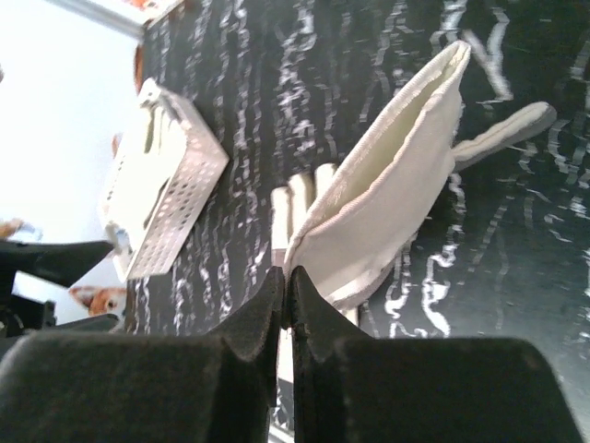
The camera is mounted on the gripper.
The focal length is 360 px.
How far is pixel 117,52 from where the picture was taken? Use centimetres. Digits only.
86.0
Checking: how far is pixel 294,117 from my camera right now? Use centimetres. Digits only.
47.6
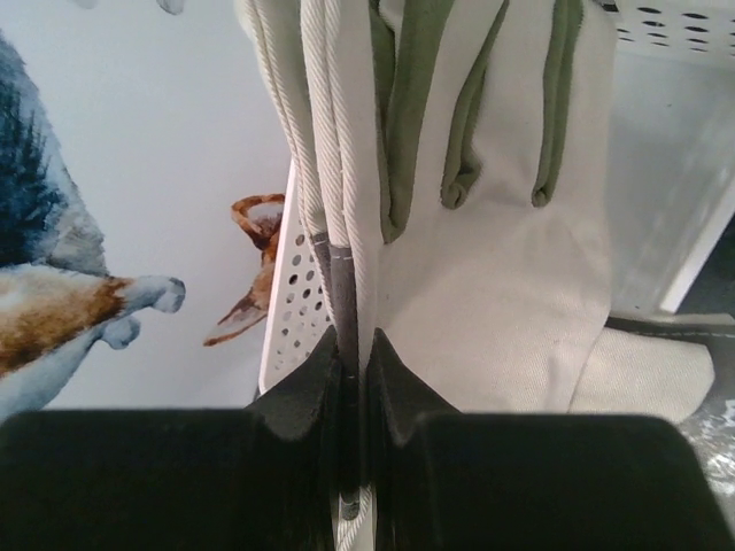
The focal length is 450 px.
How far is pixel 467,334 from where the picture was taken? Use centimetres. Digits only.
17.7
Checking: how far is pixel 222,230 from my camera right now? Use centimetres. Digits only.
29.6
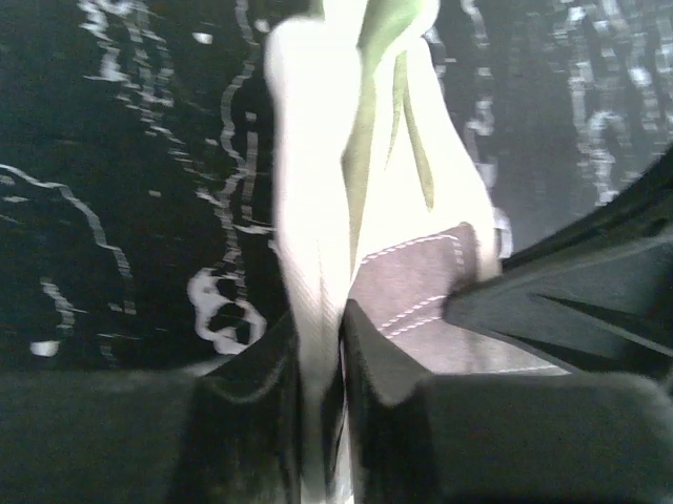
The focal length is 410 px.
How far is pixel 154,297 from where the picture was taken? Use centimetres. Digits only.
15.3
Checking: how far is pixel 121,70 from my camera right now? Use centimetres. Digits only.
14.4
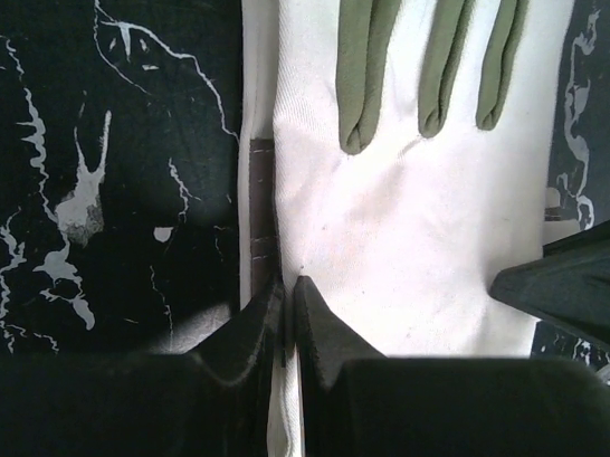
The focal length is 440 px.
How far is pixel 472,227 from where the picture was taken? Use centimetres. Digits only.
19.0
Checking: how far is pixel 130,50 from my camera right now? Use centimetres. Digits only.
12.2
